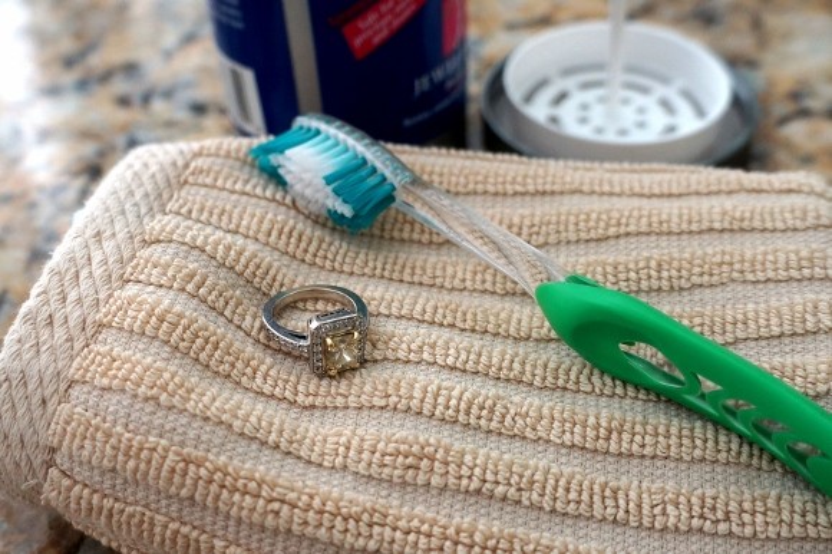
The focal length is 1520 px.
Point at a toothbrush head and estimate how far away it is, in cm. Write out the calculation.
Position in the image: (333, 170)
Edges: (263, 142), (395, 195)
Apparent span = sqrt((395 - 263)^2 + (195 - 142)^2) = 142 px
True span: about 2.9 cm
Depth = focal length * true span / apparent span = 1520 * 2.9 / 142 = 31.0 cm
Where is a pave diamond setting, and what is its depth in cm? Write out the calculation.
Position in the image: (336, 342)
Edges: (324, 375), (347, 310)
Apparent span = sqrt((347 - 324)^2 + (375 - 310)^2) = 69 px
True span: about 1.2 cm
Depth = focal length * true span / apparent span = 1520 * 1.2 / 69 = 26.4 cm
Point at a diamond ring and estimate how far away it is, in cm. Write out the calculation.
Position in the image: (323, 329)
Edges: (264, 304), (365, 346)
Apparent span = sqrt((365 - 264)^2 + (346 - 304)^2) = 109 px
True span: about 2.0 cm
Depth = focal length * true span / apparent span = 1520 * 2.0 / 109 = 27.9 cm
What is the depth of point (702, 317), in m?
0.29
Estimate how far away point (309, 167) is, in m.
0.30
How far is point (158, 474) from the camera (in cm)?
26.0
